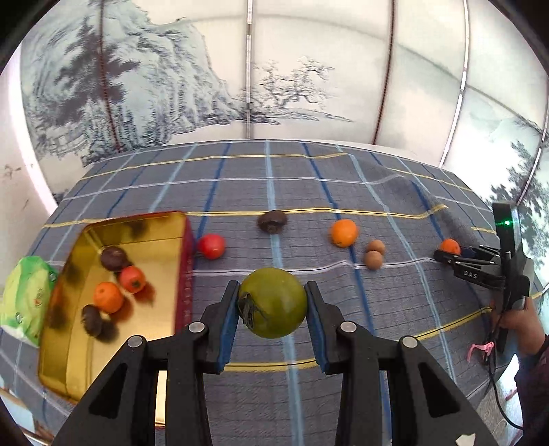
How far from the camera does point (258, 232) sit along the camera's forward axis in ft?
0.951

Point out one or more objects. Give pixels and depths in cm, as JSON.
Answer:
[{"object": "green fruit", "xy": [273, 303], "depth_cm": 9.0}, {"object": "gold tin", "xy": [161, 240], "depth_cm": 26.7}, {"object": "checked cloth", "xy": [342, 178], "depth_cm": 41.4}]

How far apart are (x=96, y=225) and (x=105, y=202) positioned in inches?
6.37

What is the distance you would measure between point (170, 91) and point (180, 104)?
6.5 cm

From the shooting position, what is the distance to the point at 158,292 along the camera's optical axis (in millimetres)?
212

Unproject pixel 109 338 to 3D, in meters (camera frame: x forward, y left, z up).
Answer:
(0.159, 0.181, -0.117)

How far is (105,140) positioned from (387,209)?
0.891m

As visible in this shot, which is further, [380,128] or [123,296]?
[380,128]

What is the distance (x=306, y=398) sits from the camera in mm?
141

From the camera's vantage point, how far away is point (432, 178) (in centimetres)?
48.2

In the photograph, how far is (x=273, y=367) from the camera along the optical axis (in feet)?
0.538

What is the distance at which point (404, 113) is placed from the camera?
24.78 inches

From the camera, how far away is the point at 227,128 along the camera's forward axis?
65.4 cm

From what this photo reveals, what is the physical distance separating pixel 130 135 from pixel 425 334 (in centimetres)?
90.8

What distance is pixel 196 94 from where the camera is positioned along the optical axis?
1.778 ft

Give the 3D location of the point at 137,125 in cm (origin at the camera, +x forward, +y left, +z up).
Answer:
(54.6, 46.7, 37.0)

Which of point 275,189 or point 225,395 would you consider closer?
point 225,395

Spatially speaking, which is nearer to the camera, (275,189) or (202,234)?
(202,234)
